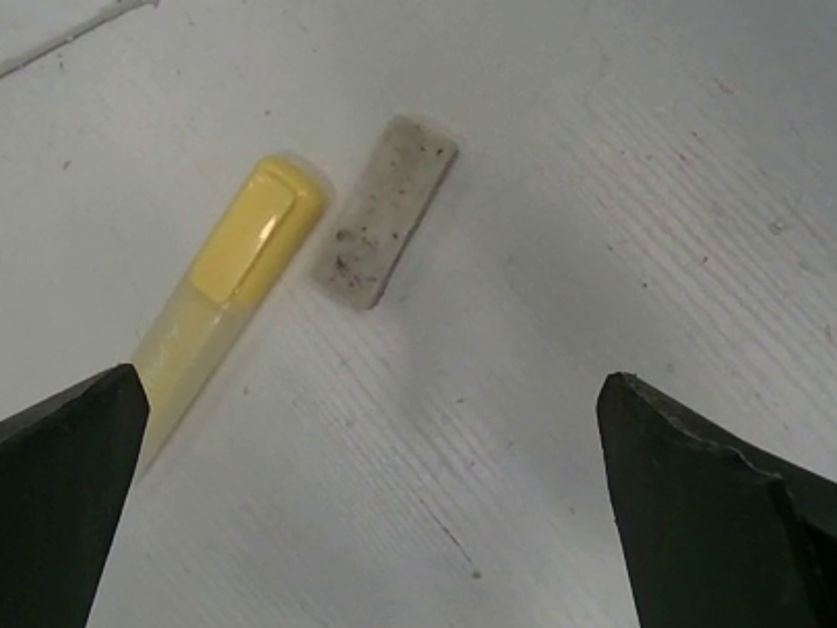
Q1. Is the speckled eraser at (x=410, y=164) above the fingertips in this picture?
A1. yes

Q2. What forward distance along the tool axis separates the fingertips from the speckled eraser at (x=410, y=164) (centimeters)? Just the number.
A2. 9.3

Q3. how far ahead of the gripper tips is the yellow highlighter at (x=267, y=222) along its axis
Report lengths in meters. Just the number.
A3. 0.084

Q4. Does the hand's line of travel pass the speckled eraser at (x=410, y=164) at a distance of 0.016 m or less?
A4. no

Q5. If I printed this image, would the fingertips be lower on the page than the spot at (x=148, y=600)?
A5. no

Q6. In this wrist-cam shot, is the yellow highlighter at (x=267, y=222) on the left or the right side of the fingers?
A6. left

